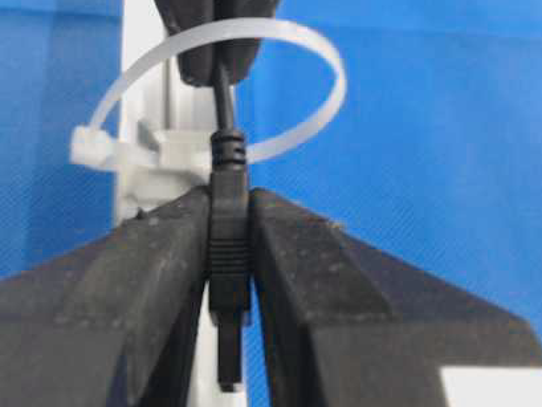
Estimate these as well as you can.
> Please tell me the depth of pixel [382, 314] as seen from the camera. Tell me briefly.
Seen from the camera, pixel [382, 314] lies at a depth of 7.7 centimetres.
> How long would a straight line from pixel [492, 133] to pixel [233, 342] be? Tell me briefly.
Pixel [492, 133] and pixel [233, 342] are 14.1 centimetres apart.
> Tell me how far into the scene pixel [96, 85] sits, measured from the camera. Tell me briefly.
Pixel [96, 85] lies at roughly 24.6 centimetres from the camera.
